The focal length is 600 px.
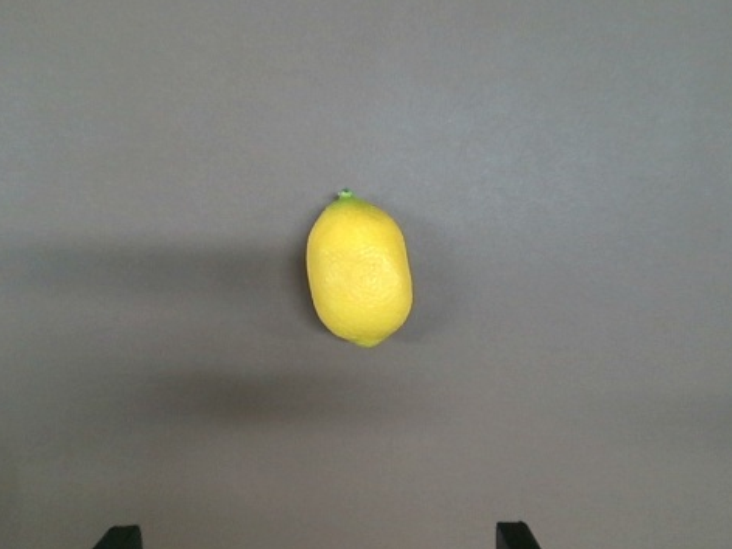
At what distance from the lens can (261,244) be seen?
1.272ft

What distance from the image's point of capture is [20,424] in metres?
0.400

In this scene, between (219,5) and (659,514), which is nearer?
(219,5)

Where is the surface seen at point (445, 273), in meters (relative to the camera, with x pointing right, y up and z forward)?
(0.051, 0.000, 0.390)

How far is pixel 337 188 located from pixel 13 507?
0.318 m

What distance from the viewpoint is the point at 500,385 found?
398mm

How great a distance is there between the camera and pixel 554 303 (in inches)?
15.43

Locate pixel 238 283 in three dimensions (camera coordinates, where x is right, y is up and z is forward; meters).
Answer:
(-0.083, -0.006, 0.390)

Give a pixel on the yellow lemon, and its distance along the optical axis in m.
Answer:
(357, 272), 0.337 m

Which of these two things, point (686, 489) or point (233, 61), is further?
point (686, 489)

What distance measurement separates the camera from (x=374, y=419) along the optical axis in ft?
1.314

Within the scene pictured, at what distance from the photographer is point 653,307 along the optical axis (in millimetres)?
392

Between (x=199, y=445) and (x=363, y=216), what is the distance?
7.71 inches

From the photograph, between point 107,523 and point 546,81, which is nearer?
point 546,81

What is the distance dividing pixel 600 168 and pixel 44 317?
1.224ft

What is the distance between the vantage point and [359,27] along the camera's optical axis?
373 mm

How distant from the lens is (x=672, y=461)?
40.4 centimetres

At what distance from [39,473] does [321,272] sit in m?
0.252
